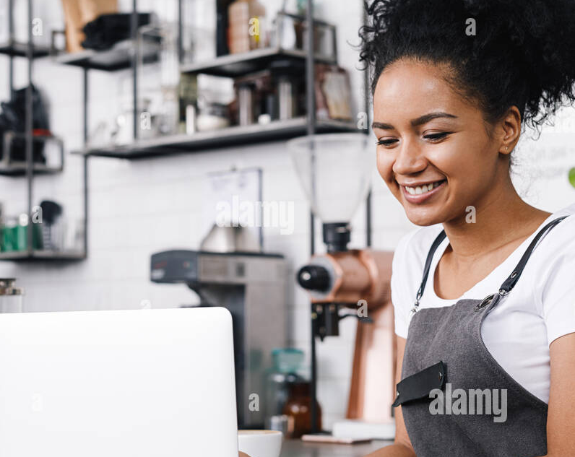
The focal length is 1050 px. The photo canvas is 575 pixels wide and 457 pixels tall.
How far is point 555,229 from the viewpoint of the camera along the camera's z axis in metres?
1.25

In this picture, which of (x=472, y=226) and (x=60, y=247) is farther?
(x=60, y=247)

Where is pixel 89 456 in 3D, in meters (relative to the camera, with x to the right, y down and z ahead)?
(-0.21, 0.25, 1.12)

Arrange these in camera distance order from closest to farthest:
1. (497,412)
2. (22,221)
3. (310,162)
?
(497,412) < (310,162) < (22,221)

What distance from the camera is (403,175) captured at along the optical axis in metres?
1.34

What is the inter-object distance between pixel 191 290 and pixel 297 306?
36 cm

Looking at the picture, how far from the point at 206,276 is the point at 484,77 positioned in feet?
5.84

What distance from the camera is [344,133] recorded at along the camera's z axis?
11.0 feet

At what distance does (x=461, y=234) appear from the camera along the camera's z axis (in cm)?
140

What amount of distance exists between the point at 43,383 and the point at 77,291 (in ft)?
10.1

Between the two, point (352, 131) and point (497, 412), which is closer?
point (497, 412)

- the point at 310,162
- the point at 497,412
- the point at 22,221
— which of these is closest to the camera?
the point at 497,412

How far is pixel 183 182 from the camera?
3852mm

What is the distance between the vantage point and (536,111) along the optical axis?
1418 mm

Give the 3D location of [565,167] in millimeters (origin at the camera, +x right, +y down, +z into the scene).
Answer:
(757, -167, 2878)

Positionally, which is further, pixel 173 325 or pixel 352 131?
pixel 352 131

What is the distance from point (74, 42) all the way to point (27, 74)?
59 cm

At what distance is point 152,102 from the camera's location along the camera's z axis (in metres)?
3.69

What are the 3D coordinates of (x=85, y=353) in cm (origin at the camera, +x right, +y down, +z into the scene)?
(-22, 13, 111)

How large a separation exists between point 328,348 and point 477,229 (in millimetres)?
2093

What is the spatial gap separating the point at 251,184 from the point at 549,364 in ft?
7.99

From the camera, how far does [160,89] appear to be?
3.68m

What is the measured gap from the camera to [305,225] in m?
3.49
